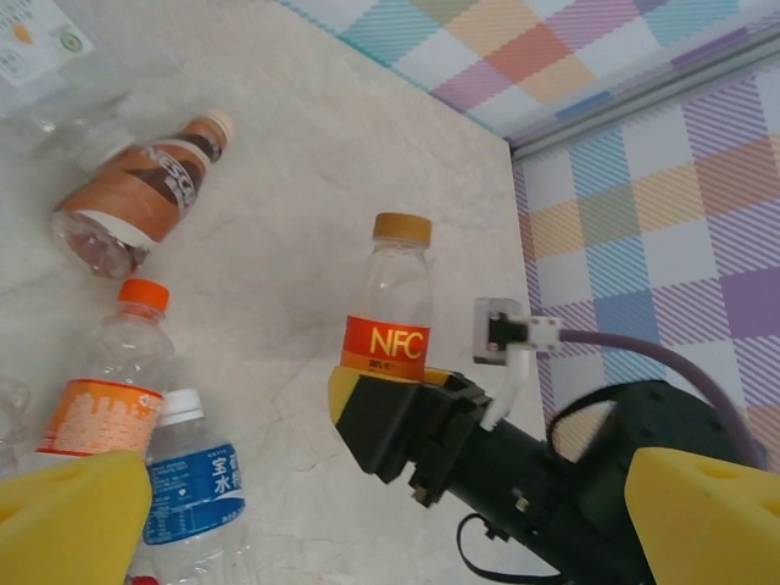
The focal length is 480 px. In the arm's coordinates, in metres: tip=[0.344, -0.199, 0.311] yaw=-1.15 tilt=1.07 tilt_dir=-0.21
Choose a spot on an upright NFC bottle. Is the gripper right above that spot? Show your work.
Upright NFC bottle: at (393, 306)
Spot straight below the gripper: (26, 465)
Error right in the picture ≈ 0.140 m
Error up in the picture ≈ 0.093 m
Picture right, in the arm's axes = (cos(yaw), sin(yaw)) = (cos(-1.15), sin(-1.15)) = (0.408, -0.913)
Picture up, in the arm's axes = (-sin(yaw), cos(yaw)) = (0.913, 0.408)
Move = error right × picture right + error up × picture up = 0.140 × (0.408, -0.913) + 0.093 × (0.913, 0.408) = (0.142, -0.090) m
New position = tip + move = (0.344, -0.199) + (0.142, -0.090) = (0.486, -0.289) m
Length of the move = √(0.142² + (-0.090)²) = 0.168 m
Lined up (within 0.02 m)? 0.168 ≥ 0.02, so no
